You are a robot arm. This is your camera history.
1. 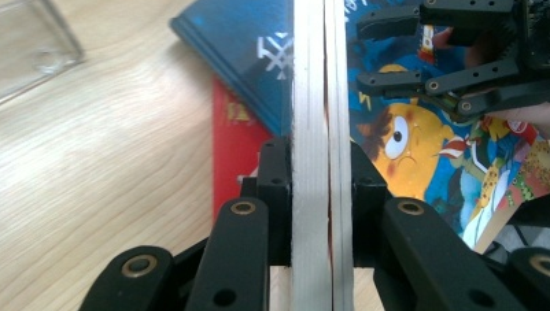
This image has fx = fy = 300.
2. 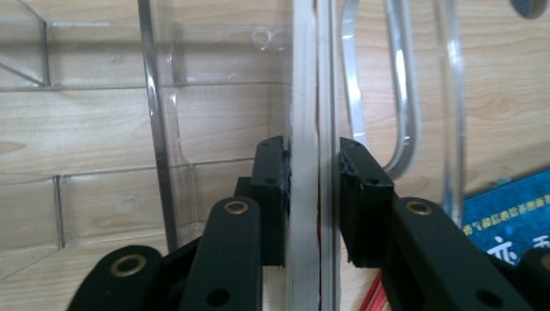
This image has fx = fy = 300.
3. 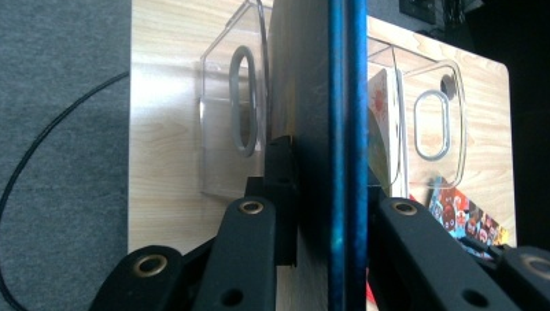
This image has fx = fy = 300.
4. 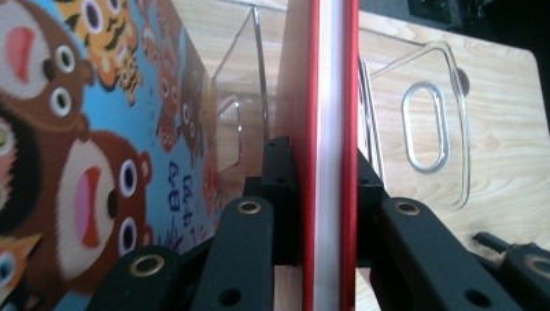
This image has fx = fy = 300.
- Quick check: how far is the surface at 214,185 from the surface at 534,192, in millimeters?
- Estimated: 585 millimeters.
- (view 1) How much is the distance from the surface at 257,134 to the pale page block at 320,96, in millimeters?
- Roughly 135 millimeters.
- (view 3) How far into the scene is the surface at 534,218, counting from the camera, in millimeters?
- About 1117 millimeters from the camera.
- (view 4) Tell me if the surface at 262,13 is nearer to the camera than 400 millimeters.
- yep
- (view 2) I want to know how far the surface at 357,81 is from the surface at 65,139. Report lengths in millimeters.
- It comes to 213 millimeters.
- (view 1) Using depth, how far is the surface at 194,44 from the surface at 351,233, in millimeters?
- Roughly 159 millimeters.
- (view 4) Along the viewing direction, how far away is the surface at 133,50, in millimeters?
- 106 millimeters.
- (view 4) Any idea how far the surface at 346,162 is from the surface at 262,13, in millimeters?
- Close to 169 millimeters.
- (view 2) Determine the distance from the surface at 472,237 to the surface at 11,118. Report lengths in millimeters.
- It's about 330 millimeters.
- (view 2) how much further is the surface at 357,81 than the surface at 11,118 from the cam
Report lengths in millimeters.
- Looks like 51 millimeters.
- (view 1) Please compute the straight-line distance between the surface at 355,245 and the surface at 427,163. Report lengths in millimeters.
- That's roughly 194 millimeters.
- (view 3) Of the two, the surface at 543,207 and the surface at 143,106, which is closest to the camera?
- the surface at 143,106
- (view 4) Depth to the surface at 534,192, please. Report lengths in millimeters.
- Close to 525 millimeters.
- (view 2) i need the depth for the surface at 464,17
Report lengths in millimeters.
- 265 millimeters from the camera.
